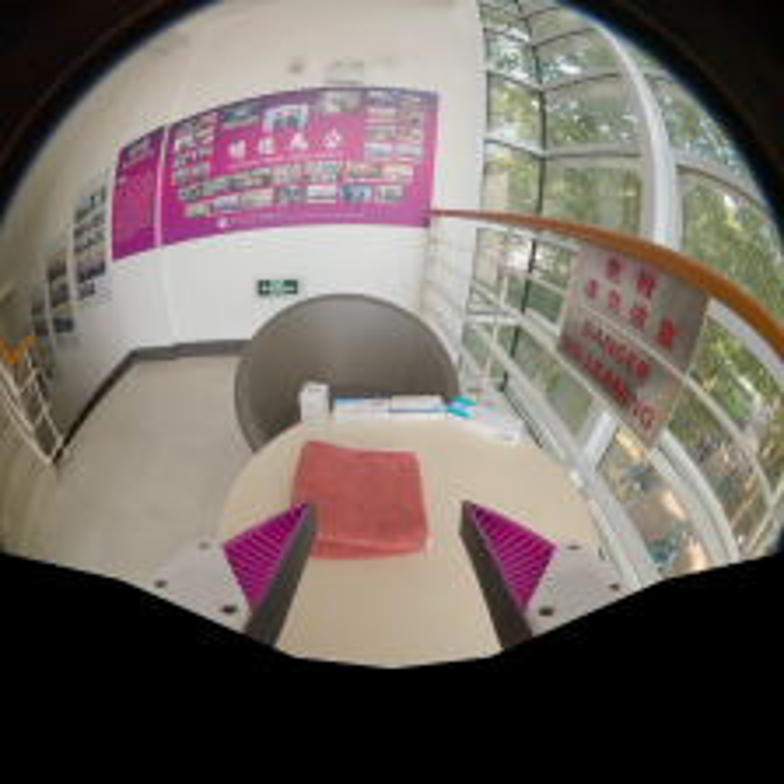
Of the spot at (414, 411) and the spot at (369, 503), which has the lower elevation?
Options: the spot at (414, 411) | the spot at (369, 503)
the spot at (414, 411)
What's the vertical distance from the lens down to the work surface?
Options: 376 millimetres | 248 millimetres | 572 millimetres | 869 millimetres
376 millimetres
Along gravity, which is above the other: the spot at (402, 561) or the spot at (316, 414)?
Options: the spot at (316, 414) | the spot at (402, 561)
the spot at (316, 414)
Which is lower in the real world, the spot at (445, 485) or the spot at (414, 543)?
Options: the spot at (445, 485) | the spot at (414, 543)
the spot at (445, 485)
